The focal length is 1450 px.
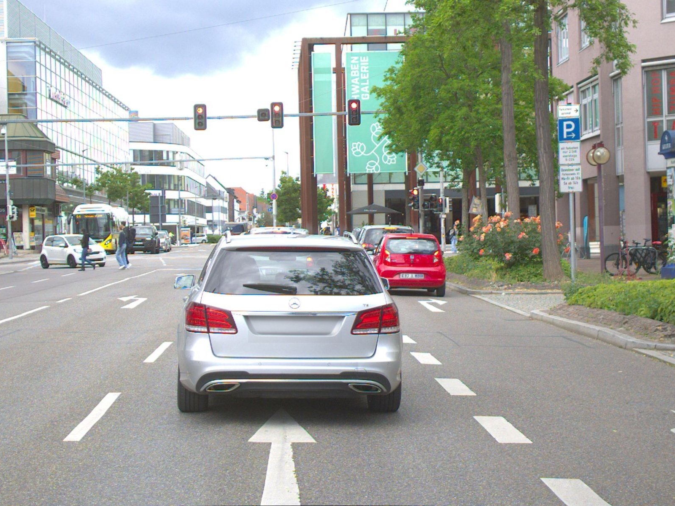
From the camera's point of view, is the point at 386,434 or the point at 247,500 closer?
the point at 247,500

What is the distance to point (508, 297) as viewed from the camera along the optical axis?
1280 inches

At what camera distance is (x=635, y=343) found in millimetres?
18909

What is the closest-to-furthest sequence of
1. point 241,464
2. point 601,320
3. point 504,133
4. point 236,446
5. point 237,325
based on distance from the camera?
point 241,464 < point 236,446 < point 237,325 < point 601,320 < point 504,133

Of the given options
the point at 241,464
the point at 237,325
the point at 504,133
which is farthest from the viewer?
the point at 504,133

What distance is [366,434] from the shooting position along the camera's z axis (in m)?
10.9

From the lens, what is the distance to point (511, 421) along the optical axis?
11756 millimetres

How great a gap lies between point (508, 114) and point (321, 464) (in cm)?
3821

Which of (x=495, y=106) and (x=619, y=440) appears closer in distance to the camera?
(x=619, y=440)

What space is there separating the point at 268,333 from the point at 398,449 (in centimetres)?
132

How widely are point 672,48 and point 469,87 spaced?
1085 cm

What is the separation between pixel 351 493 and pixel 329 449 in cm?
160

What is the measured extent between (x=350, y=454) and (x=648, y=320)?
11.3 metres

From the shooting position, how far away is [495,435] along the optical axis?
10.9 metres

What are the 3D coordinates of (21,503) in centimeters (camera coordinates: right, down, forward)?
(-178, 140, 811)

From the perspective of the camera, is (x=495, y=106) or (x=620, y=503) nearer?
(x=620, y=503)

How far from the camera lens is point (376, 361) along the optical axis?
35.8 feet

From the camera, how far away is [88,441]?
408 inches

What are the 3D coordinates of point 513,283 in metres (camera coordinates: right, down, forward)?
(4.15, 0.72, 34.21)

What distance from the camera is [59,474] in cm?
898

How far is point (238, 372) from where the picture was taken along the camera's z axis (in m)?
10.7

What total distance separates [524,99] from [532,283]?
7836mm

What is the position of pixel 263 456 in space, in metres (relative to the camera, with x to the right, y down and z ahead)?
(-0.51, 1.40, 9.98)
